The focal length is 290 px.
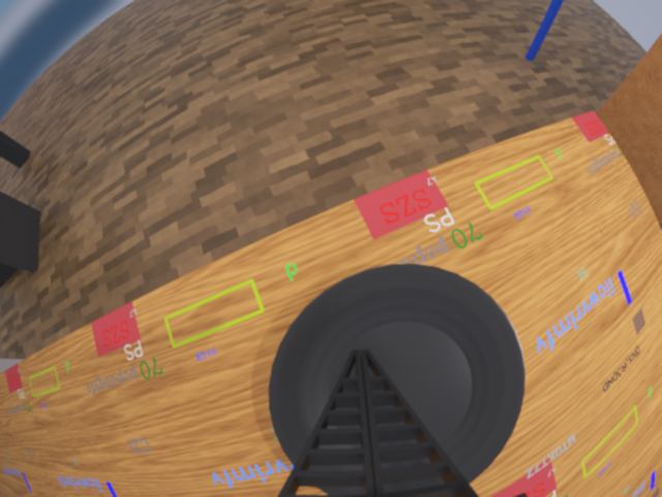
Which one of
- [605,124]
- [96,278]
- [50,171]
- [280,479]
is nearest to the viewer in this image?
[280,479]

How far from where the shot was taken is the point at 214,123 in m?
1.285

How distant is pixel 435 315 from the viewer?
243mm

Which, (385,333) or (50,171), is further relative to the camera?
(50,171)

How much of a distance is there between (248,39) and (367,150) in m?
1.180

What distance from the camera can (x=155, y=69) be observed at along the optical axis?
1511 mm

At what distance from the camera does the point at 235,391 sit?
247mm

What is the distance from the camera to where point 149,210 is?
1.192 metres

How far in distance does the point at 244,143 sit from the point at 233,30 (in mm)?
1093

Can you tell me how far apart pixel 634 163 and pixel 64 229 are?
304.4cm

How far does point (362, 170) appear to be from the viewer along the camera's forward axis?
1139 millimetres

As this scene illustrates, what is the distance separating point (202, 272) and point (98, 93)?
8.178ft

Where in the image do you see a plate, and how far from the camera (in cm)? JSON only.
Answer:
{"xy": [420, 352], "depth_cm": 24.0}

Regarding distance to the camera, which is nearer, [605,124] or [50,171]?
[605,124]

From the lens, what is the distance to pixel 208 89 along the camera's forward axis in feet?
4.482

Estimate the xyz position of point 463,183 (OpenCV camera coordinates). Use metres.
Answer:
(0.141, -0.069, 0.281)

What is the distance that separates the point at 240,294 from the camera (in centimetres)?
27.2

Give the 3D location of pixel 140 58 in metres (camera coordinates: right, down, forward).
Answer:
(-1.512, -1.504, 1.602)
